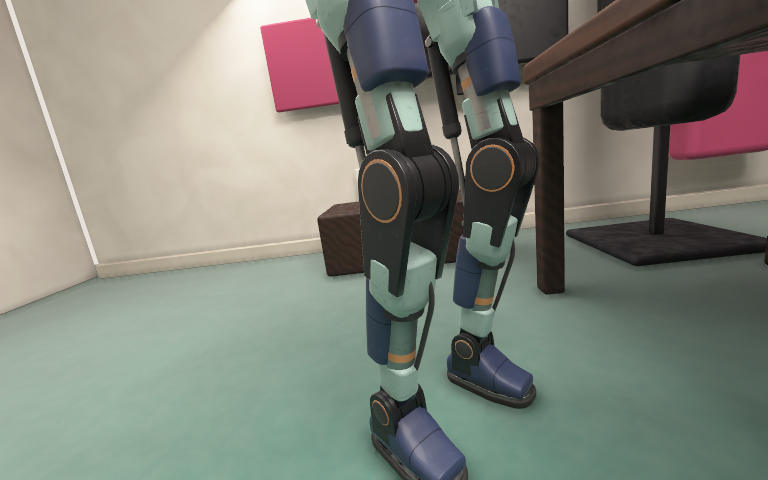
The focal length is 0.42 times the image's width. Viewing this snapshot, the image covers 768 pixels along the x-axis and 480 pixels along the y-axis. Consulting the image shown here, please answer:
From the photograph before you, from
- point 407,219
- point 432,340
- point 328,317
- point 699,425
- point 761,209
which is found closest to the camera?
point 407,219

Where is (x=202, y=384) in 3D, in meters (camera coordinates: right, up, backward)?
(-0.478, -0.380, -0.895)

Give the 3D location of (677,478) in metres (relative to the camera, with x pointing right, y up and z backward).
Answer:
(0.433, -0.352, -0.501)

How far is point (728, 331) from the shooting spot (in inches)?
32.52

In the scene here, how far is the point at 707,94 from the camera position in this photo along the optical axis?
114.3cm

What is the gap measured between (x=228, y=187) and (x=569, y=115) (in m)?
2.084

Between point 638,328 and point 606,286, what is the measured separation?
288 mm

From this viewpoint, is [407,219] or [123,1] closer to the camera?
[407,219]

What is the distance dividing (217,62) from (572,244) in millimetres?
2161

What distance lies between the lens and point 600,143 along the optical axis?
6.541ft

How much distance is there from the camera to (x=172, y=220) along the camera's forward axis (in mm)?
2179

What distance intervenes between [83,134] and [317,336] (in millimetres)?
2127

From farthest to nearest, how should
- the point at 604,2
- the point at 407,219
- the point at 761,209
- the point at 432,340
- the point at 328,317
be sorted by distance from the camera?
the point at 761,209 → the point at 604,2 → the point at 328,317 → the point at 432,340 → the point at 407,219

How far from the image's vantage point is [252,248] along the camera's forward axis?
2.133m

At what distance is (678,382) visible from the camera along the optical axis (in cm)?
68.6

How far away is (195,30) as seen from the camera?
191.8cm

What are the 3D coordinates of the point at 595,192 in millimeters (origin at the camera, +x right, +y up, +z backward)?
(1281, 288, -2060)

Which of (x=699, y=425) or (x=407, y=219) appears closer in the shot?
(x=407, y=219)

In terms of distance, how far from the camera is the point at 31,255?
6.187ft

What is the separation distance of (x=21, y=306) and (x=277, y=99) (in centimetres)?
175.9

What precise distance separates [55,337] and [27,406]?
566 mm

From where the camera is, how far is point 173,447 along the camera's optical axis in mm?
691

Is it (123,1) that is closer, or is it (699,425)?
(699,425)
